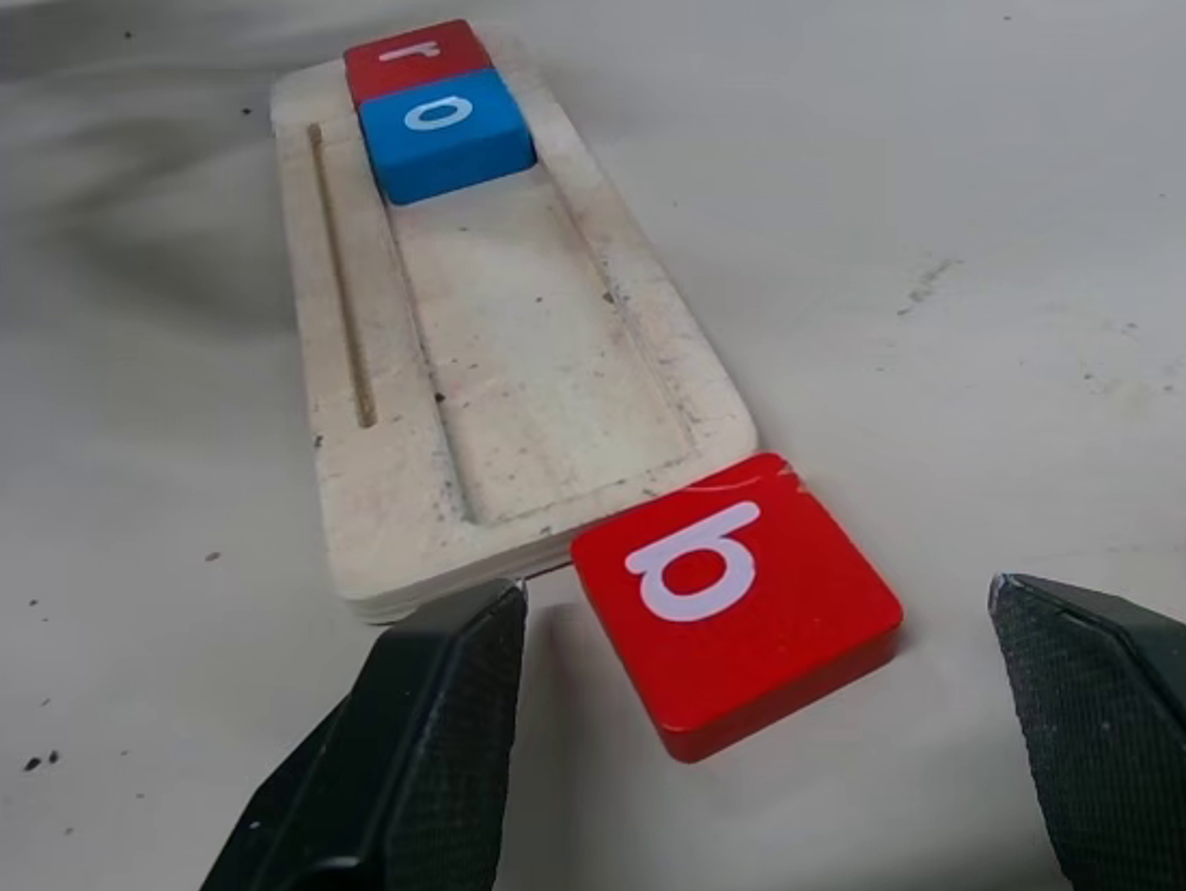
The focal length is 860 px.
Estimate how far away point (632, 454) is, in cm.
12.3
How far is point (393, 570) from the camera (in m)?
0.109
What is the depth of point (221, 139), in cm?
20.3
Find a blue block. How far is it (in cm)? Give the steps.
Pixel: (445, 134)
Opposite edges: (372, 156), (521, 113)
Size in pixels = sqrt((521 - 372)^2 + (156 - 113)^2) = 155 px
Real size: about 3.1 cm
Distance = focal length * real size / size in pixels = 860 * 3.1 / 155 = 17.2 cm
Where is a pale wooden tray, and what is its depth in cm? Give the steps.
Pixel: (518, 382)
Opposite edges: (304, 359), (648, 245)
Size in pixels = sqrt((648 - 304)^2 + (359 - 245)^2) = 362 px
Real size: about 6.0 cm
Distance = focal length * real size / size in pixels = 860 * 6.0 / 362 = 14.3 cm
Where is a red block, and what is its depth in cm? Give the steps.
Pixel: (738, 602)
Opposite edges: (620, 657), (848, 539)
Size in pixels = sqrt((848 - 620)^2 + (657 - 539)^2) = 257 px
Real size: about 3.1 cm
Distance = focal length * real size / size in pixels = 860 * 3.1 / 257 = 10.4 cm
